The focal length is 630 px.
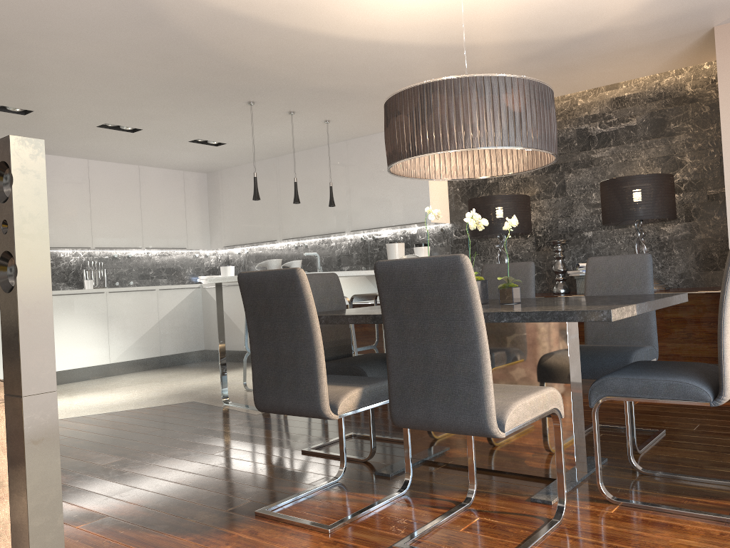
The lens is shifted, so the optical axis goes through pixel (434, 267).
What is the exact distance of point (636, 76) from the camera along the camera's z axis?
209 inches

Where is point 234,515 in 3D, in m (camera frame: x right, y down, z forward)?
(-0.80, 0.99, 2.50)

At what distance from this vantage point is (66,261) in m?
7.30

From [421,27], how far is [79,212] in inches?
201

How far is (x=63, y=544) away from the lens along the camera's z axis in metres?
1.43

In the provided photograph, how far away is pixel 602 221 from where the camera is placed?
5.76 metres

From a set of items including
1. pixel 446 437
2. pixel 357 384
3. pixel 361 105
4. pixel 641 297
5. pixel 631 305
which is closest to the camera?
pixel 631 305

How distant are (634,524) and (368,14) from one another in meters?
3.09

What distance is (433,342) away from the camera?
6.47ft

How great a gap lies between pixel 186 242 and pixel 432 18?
555cm

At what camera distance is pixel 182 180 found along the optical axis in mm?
8230

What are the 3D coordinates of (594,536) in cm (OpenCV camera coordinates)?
(54, 90, 211)

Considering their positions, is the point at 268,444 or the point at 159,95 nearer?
the point at 268,444

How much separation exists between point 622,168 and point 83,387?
225 inches

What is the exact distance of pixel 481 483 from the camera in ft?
8.89

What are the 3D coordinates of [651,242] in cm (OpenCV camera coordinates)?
(191, -22, 551)

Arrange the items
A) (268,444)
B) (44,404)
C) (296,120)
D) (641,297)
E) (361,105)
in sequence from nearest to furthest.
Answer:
(44,404)
(641,297)
(268,444)
(361,105)
(296,120)

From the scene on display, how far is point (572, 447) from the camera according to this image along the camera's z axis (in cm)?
262

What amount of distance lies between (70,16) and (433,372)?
3129 millimetres

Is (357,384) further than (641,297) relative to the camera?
No

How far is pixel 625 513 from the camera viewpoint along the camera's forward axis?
7.50 ft

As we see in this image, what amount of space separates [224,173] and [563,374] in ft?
22.3

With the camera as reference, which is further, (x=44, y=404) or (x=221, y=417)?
(x=221, y=417)
